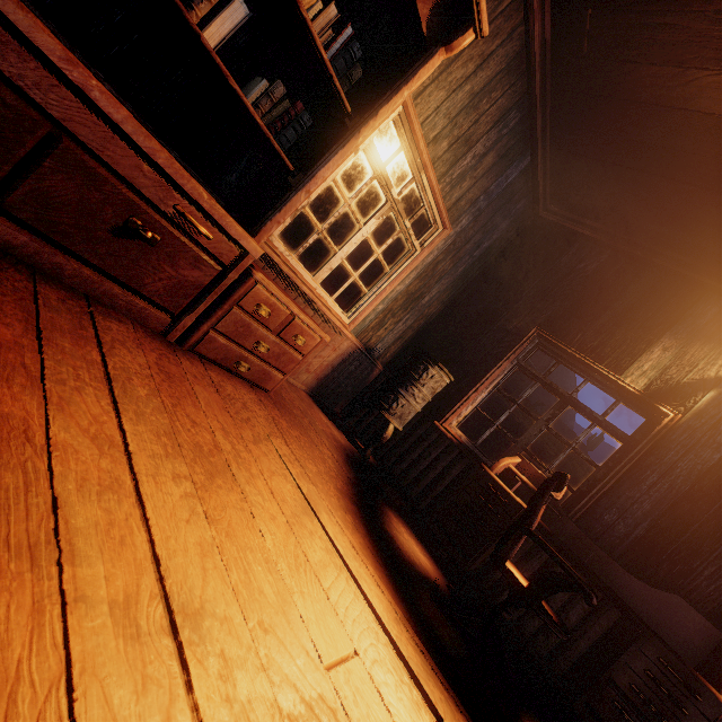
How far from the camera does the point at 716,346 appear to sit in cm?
348

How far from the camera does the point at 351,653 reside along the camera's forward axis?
1.28 metres

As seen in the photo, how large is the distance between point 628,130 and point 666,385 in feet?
7.92

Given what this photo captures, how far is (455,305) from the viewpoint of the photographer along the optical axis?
193 inches

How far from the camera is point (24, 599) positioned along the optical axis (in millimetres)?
677

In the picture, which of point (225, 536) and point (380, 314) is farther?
point (380, 314)

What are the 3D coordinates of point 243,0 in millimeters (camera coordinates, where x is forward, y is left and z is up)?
(1987, 649, 1984)

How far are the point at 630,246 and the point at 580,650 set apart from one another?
4.10 m

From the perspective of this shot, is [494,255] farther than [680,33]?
Yes

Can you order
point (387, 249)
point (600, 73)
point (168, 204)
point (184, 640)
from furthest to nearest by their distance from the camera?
point (387, 249), point (600, 73), point (168, 204), point (184, 640)

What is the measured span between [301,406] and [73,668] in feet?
9.49

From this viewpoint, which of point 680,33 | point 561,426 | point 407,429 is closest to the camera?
point 680,33

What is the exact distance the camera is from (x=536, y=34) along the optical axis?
310 centimetres

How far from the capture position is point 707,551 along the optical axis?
2.94 meters

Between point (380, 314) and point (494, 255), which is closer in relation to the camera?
point (380, 314)

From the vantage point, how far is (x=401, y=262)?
12.9 ft

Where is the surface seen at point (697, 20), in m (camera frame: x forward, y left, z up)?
(2.42, -2.26, 2.28)

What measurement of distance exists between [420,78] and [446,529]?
3.37 meters

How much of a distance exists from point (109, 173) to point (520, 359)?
13.2ft

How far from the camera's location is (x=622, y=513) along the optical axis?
327 cm

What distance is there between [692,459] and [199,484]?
404 cm

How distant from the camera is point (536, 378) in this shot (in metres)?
4.06

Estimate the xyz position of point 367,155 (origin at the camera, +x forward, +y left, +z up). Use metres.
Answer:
(2.97, -0.05, 1.69)
